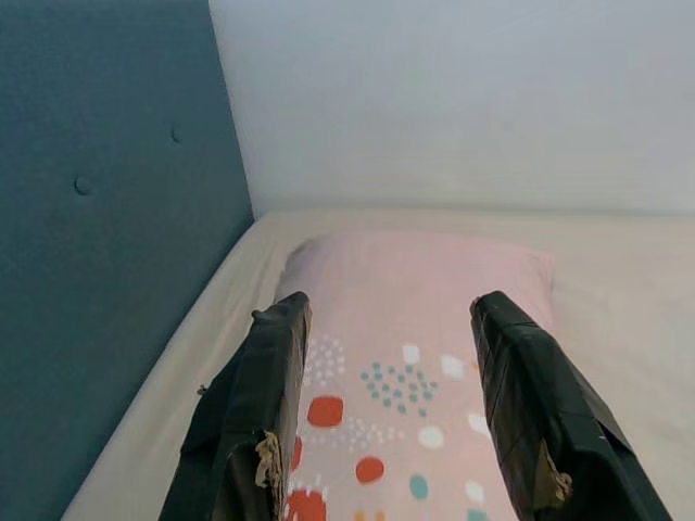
The camera sees the surface at [392, 70] at a depth of 806 mm.
Measured from the camera, the surface at [561, 190] is 872 mm away.
The photo places the surface at [466, 169] at a depth of 877 mm.
From the look of it, the surface at [418, 470] is 304 mm from the camera.
Measured from the camera, the surface at [543, 341] is 79 mm away.
distance from the surface at [418, 470] to the surface at [156, 152] is roughly 544 mm
Looking through the camera, the surface at [156, 152] is about 631 mm away.
